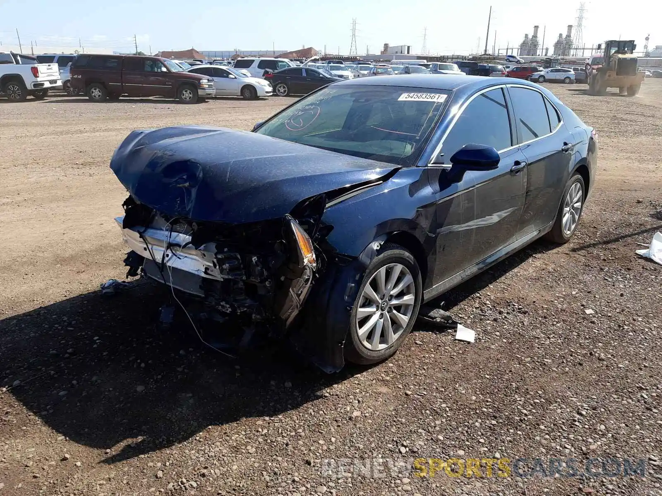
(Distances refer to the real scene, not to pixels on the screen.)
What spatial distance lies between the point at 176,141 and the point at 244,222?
3.68ft

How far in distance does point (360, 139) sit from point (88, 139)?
31.8 feet

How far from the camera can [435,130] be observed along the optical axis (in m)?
3.85

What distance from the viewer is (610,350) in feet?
12.6

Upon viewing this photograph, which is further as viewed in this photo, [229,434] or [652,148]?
[652,148]

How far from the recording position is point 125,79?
20.9 metres

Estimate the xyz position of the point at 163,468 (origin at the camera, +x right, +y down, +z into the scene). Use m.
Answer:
(-0.81, 1.07, 2.64)

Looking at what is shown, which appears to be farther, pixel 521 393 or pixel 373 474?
pixel 521 393

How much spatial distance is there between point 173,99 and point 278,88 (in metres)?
5.71

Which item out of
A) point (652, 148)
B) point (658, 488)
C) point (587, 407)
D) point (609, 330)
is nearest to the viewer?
point (658, 488)

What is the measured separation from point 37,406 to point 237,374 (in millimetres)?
1119

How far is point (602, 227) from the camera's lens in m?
6.64

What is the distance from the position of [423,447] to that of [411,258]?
1.19 metres

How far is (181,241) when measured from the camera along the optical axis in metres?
3.20

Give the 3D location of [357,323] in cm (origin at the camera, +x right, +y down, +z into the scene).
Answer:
(16, 45, 328)

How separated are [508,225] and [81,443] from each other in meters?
3.45

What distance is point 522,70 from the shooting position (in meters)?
48.4

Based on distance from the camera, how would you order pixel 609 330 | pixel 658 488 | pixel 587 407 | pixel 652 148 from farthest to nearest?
pixel 652 148 → pixel 609 330 → pixel 587 407 → pixel 658 488

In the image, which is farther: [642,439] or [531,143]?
[531,143]

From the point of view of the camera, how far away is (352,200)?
10.5 feet

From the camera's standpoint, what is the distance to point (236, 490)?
2535 mm

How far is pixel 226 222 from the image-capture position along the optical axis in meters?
2.92

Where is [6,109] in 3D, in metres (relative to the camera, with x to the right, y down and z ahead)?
(-10.55, -4.50, 17.75)
